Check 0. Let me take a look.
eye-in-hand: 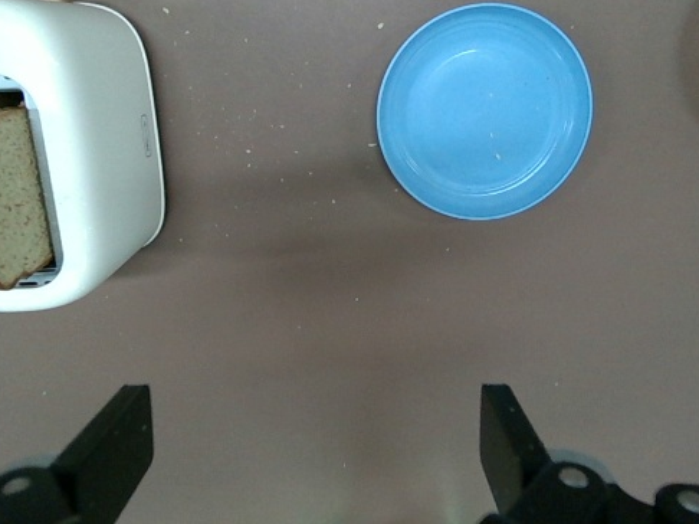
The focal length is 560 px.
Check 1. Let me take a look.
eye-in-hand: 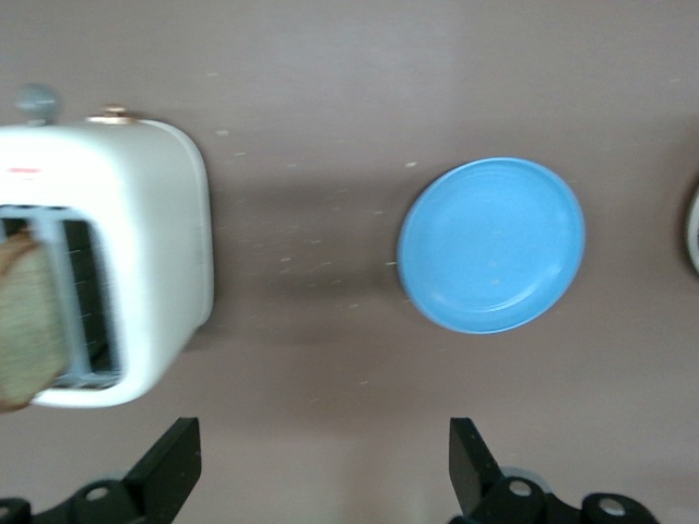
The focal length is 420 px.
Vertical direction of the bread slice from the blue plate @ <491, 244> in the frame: down
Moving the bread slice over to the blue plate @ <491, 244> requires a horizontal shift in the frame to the right.
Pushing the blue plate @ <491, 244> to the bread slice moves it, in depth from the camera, closer
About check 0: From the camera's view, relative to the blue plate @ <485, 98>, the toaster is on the left.
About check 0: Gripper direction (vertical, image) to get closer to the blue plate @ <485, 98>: up.
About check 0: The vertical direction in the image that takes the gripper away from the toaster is down.
